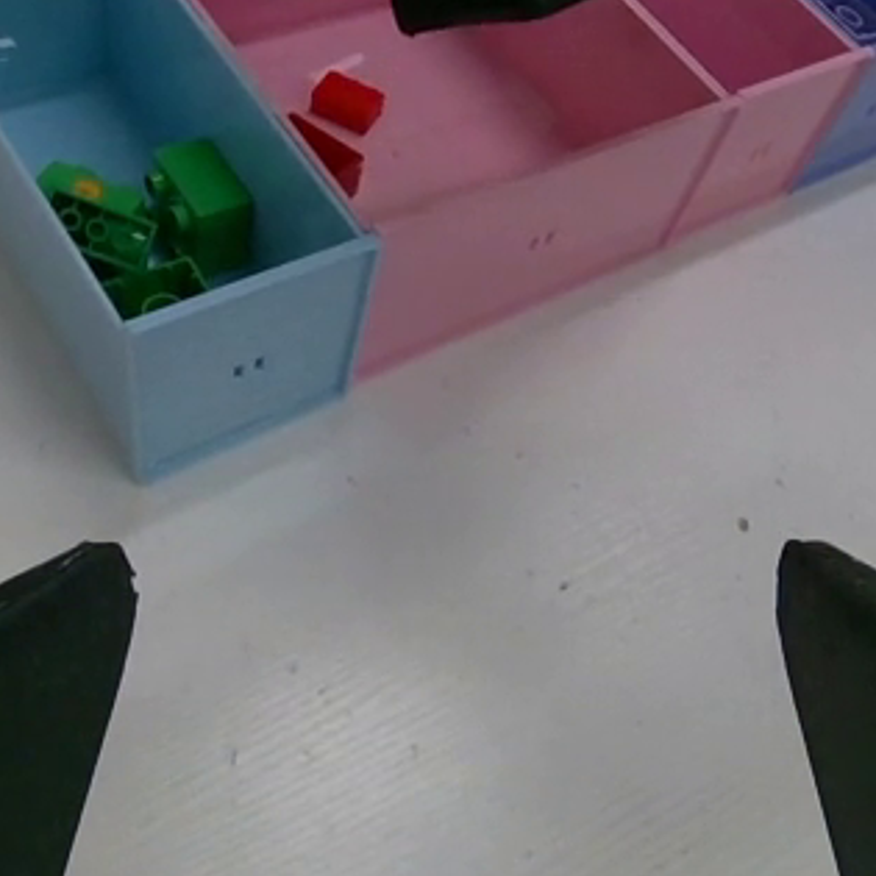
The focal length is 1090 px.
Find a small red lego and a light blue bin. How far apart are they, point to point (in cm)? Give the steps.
Small red lego: pixel (343, 98), depth ≈ 41.6 cm
Light blue bin: pixel (57, 48), depth ≈ 38.2 cm
Difference in the image plane ≈ 9.7 cm
Depth difference = 41.6 - 38.2 = 3.4 cm
Total distance = √(difference in the image plane² + depth difference²) = √(9.7² + 3.4²) = 10.3 cm
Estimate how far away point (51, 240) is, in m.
0.29
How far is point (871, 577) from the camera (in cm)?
12.4
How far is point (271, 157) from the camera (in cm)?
33.0
